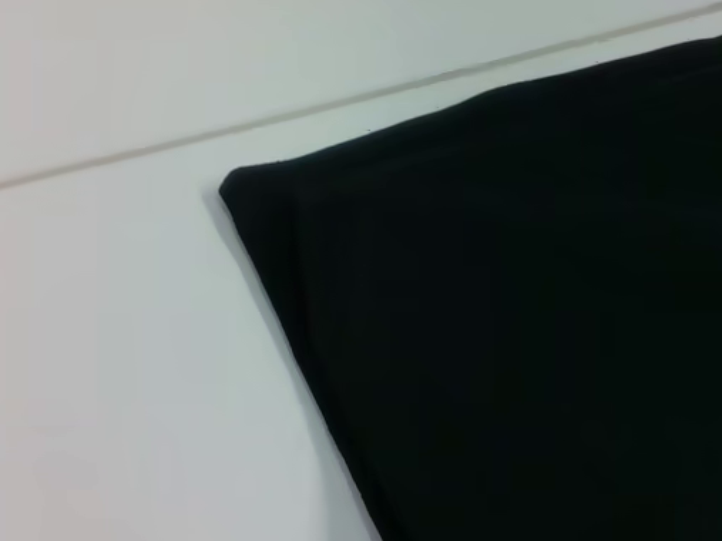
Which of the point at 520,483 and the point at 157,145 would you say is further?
the point at 157,145

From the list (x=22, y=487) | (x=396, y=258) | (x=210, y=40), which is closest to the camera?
(x=22, y=487)

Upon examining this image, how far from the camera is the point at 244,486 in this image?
0.797ft

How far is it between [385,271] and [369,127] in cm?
7.4

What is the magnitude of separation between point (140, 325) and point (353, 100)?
0.127m

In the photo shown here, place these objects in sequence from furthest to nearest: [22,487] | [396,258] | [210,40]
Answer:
[210,40] → [396,258] → [22,487]

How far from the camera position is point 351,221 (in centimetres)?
29.6

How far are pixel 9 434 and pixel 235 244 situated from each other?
0.306 feet

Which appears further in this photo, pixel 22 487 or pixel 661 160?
pixel 661 160

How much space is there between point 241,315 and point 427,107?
0.120 meters

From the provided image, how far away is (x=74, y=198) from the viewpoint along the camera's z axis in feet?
0.987

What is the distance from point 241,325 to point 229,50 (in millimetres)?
132

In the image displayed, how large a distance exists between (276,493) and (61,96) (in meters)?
0.178

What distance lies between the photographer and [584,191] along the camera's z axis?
31.5 centimetres

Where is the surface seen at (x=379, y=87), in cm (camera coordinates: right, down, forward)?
(0.7, -7.3, 34.6)

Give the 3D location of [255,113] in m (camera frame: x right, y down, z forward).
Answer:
(-0.040, -0.060, 0.332)

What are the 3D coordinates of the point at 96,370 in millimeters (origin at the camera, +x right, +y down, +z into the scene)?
(-80, 30, 261)

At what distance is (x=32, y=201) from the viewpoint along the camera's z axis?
29.8 centimetres

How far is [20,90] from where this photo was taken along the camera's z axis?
1.079 feet

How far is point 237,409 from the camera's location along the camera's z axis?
25.7 centimetres

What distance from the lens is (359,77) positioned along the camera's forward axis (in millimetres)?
349

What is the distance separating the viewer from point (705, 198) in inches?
12.61
